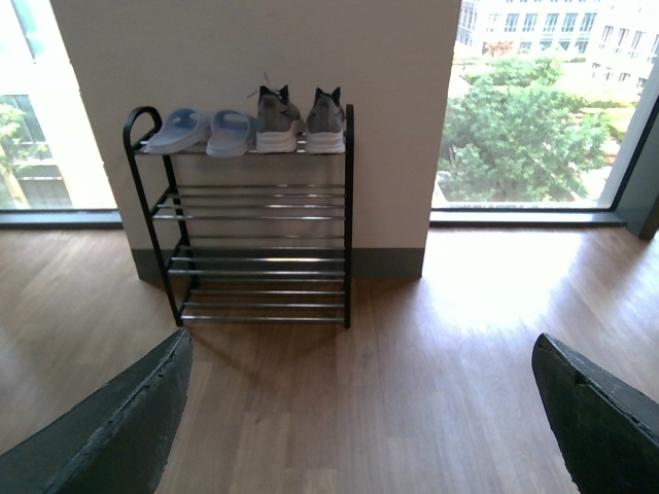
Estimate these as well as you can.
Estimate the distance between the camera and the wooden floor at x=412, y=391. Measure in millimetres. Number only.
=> 947
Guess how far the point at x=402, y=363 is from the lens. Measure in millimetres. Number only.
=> 1014
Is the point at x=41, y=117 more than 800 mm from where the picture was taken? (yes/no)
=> Yes.
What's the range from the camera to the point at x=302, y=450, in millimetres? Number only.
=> 835
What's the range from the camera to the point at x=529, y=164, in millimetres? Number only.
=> 1446
